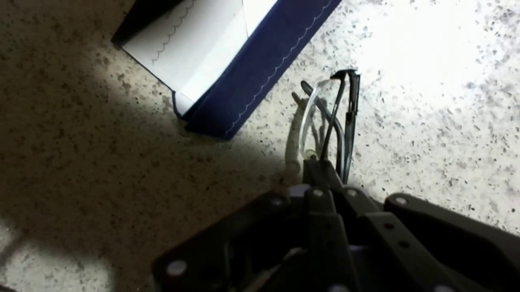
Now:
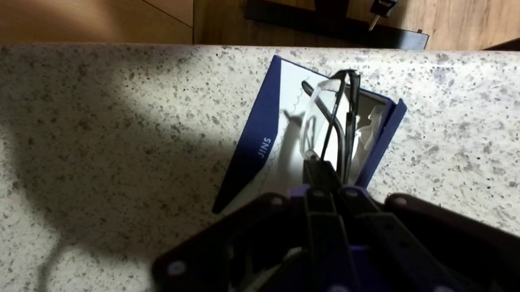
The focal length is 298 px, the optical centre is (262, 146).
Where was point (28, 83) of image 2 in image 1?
out of view
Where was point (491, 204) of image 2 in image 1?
[441, 107]
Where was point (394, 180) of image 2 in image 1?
[338, 52]
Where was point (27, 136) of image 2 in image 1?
out of view
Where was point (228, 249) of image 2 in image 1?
on the gripper
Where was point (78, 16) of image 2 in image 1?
out of view
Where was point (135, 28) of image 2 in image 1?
out of view
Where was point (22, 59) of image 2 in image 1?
out of view
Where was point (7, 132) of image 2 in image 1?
out of view
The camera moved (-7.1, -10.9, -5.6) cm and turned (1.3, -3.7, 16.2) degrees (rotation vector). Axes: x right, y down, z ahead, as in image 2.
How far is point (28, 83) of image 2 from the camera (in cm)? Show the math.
Same point in image 1: out of view, so can't triangulate
Estimated depth ≈ 33.0 cm
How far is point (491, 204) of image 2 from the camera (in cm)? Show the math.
Same point in image 1: (441, 107)
Lens distortion: small
With the camera's turn undone = (441, 107) rotated by (-1.3, 3.7, -16.2) degrees = (449, 60)
Shift in y = 60 - 204 = -144 px
Pixels from centre = 60 - 146 = -86 px
Depth = (focal length × move down - pixels from centre × move ahead) / shift = (298 × (-10.9) - (-86) × (-5.6)) / (-144) = (-3248.2 - 481.6) / (-144) = -3729.8 / (-144) = 25.9 cm
